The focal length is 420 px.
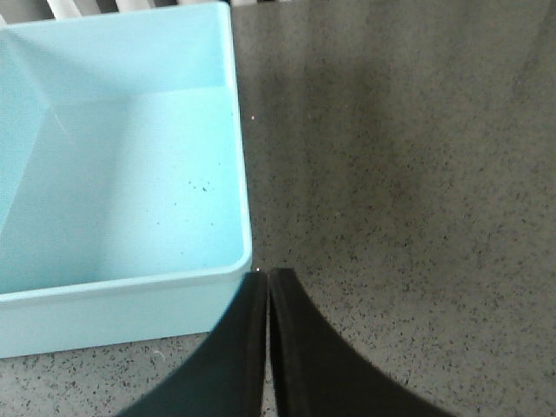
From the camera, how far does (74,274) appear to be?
34.9cm

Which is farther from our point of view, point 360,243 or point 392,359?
point 360,243

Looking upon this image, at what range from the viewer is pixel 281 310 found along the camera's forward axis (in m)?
0.09

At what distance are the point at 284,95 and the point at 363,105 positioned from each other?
90 millimetres

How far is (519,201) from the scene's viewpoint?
1.223ft

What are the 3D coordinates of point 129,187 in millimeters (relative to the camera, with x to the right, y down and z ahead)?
(-143, -2, 407)

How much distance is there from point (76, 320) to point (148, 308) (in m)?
0.04

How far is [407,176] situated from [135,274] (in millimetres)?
255

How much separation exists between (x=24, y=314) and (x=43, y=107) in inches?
12.34

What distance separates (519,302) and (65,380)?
1.084 feet

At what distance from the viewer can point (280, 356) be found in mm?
83

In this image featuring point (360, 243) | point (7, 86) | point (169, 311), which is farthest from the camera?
point (7, 86)

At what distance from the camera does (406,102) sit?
0.47 meters

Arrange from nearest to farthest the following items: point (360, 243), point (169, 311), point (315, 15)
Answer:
point (169, 311), point (360, 243), point (315, 15)

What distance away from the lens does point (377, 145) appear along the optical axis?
0.43m

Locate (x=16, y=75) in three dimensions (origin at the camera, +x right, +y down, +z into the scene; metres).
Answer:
(-0.272, -0.118, 0.445)

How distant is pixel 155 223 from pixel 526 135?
365mm

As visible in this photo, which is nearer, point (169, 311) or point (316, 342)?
point (316, 342)

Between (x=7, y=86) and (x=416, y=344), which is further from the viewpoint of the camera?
(x=7, y=86)

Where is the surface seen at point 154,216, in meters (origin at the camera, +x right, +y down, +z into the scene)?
(-0.112, 0.025, 0.383)

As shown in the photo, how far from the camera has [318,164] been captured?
416mm

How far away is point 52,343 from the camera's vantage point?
11.56 inches

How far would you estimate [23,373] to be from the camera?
30.5 cm
